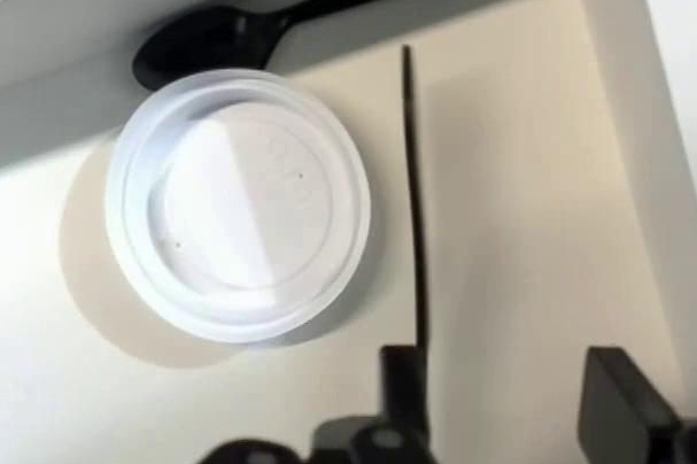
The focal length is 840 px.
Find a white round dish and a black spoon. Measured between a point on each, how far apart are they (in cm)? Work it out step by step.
White round dish: pixel (237, 207), depth ≈ 29.8 cm
Black spoon: pixel (214, 40), depth ≈ 28.4 cm
Offset in the image plane ≈ 5.5 cm
Depth offset = 29.8 - 28.4 = 1.4 cm
Distance = √(offset in the image plane² + depth offset²) = √(5.5² + 1.4²) = 5.7 cm
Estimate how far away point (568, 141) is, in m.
0.286
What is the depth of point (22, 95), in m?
0.308
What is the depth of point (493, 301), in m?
0.296
